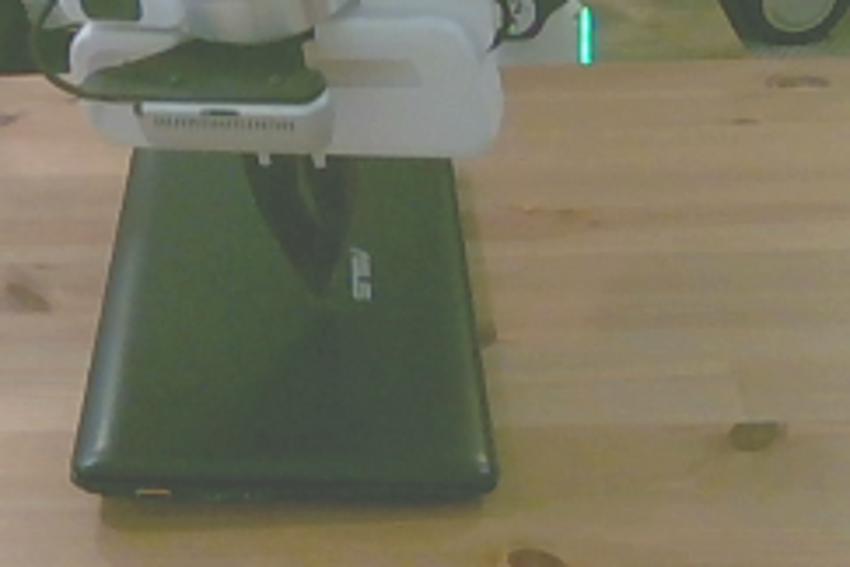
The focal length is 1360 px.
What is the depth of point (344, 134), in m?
0.618
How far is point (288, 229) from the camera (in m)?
0.675
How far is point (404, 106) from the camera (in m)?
0.599
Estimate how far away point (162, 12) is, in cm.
57.7
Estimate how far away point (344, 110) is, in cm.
60.9
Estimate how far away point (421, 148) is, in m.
0.611
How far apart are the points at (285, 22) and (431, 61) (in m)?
0.066
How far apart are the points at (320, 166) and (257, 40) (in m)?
0.095
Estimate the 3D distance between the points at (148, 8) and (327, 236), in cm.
15.6
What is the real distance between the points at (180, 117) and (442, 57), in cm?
13.5
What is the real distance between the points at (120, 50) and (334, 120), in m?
0.104
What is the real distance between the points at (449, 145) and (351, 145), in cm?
4.6
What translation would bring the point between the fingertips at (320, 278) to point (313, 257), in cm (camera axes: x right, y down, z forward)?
-0.4, -1.2, -2.4
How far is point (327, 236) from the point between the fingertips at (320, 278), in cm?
4.3
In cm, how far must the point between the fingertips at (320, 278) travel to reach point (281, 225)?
4.7
